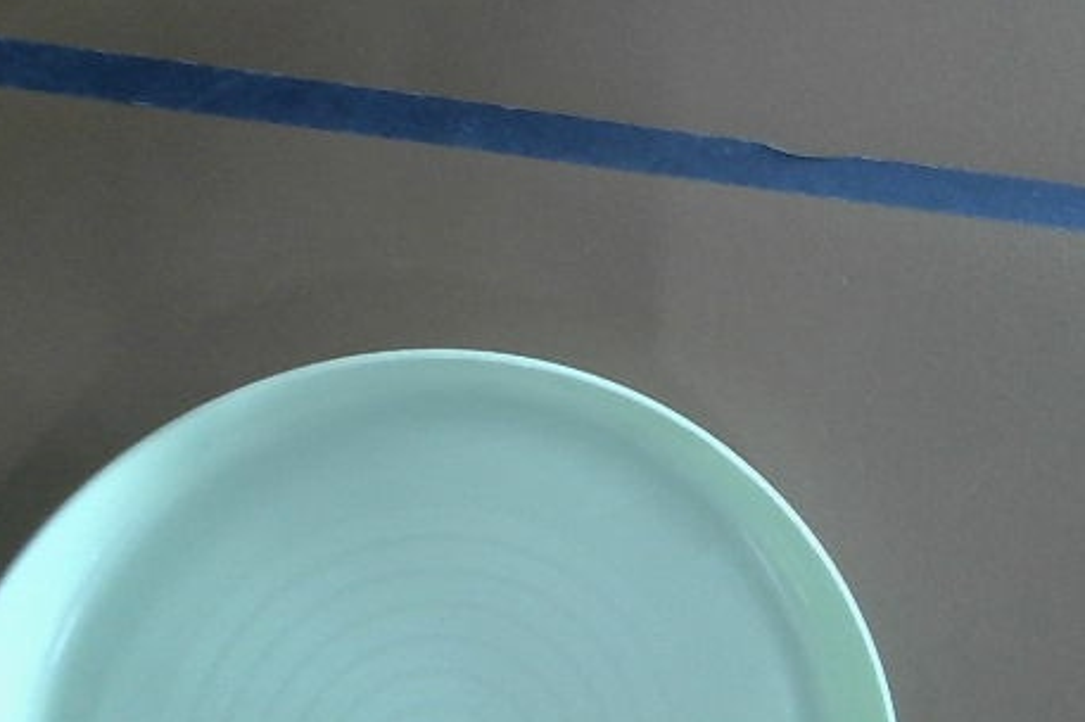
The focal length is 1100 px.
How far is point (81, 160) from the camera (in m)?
0.231
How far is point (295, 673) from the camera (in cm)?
23.5
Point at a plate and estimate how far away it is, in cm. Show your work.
Position in the image: (423, 568)
Edge pixels: (8, 570), (834, 570)
Size in pixels = 834 − 8 = 826 px
Actual size ≈ 16.9 cm
Depth = focal length × actual size ÷ size in pixels = 1100 × 16.9 ÷ 826 = 22.5 cm
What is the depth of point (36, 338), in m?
0.232
